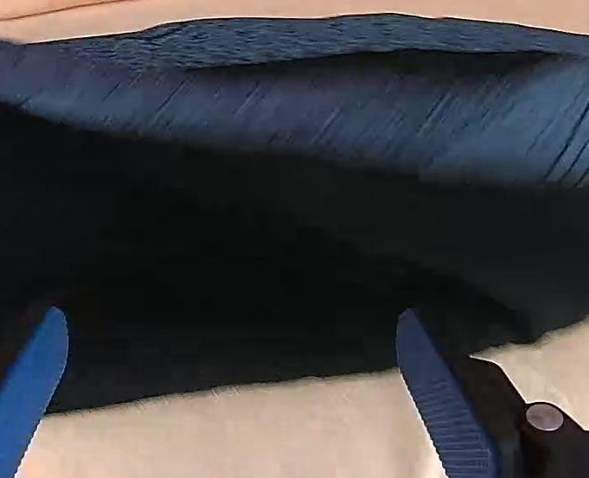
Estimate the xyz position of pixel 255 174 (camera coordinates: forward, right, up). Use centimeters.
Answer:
(23.8, -1.8, 2.9)

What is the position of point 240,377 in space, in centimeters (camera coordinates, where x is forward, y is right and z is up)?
(21.6, -2.2, -5.9)

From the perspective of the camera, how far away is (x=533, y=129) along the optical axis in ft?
0.825

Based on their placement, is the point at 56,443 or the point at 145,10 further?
the point at 145,10

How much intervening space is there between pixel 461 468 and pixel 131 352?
0.528 ft

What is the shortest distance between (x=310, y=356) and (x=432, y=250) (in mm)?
71

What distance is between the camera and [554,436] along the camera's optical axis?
7.4 cm

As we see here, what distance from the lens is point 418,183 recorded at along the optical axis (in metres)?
0.242

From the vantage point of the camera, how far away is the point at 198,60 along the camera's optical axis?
0.824 feet

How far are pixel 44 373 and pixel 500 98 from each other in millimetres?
245

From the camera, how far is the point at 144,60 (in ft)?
0.816

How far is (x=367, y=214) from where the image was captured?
9.24 inches

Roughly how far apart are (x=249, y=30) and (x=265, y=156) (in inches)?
2.81

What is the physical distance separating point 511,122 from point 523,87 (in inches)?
0.90

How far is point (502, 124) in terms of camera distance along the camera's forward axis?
0.827 ft

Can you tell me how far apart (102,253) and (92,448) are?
3.43 inches

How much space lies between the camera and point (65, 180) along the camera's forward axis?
23.0 cm

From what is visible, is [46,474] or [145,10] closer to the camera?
[46,474]

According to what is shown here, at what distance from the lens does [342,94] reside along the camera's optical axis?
0.252 metres

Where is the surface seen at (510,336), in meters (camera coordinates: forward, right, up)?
(0.232, 0.102, -0.048)
